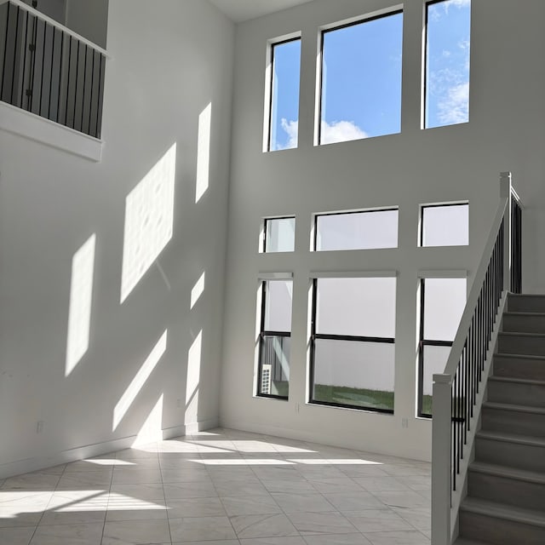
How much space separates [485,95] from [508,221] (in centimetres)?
199

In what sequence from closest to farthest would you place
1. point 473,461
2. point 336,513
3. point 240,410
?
1. point 473,461
2. point 336,513
3. point 240,410

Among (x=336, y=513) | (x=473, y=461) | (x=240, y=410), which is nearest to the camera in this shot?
(x=473, y=461)

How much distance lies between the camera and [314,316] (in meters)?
7.38

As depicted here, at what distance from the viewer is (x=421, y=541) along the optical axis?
3.95m

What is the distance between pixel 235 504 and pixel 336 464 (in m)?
1.73

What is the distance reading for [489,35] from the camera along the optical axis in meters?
6.31

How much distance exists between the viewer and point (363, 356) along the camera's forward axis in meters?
6.94

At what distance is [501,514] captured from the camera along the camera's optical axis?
334 cm

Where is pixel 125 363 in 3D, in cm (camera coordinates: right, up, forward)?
(-171, -105, 643)

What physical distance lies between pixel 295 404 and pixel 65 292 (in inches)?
130

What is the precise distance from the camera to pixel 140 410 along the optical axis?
6645 millimetres

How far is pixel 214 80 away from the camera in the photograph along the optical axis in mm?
7934

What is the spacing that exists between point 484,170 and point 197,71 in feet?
13.3

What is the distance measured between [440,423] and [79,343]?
157 inches

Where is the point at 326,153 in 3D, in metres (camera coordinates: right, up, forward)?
(0.72, 1.58, 7.35)

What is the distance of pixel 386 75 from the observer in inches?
281

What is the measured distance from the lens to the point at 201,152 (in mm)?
7684

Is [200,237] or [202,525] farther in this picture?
[200,237]

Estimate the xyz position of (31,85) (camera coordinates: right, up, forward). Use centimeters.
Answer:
(-262, 204, 602)

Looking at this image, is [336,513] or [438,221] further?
[438,221]

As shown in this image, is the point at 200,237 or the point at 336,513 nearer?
the point at 336,513

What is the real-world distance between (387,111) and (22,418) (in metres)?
5.49
